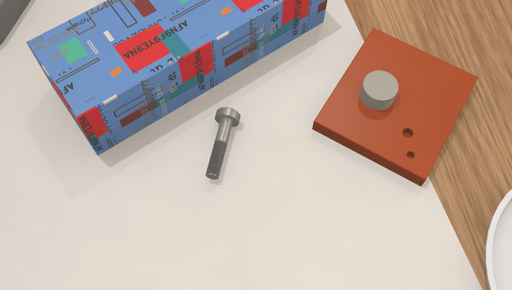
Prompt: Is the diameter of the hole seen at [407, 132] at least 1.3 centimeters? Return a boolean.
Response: false

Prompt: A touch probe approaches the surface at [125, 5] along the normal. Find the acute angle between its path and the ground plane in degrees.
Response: 90

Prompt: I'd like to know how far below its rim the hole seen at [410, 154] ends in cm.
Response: 0.5

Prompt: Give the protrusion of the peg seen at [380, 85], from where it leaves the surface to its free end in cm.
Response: 1.2

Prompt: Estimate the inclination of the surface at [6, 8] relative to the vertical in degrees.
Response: 0

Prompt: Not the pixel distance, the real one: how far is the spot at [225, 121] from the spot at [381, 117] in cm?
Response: 9.5

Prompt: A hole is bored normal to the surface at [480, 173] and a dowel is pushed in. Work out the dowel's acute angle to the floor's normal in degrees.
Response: 0

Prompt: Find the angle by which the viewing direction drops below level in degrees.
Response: 64

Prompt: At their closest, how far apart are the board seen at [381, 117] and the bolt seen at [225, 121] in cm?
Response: 4.5

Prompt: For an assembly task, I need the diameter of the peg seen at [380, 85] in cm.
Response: 2.1

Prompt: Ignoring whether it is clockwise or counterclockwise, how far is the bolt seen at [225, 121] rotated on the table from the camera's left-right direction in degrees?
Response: 78

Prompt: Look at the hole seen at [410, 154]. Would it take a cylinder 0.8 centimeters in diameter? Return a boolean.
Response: false

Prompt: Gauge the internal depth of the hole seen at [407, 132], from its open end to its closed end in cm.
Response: 0.6

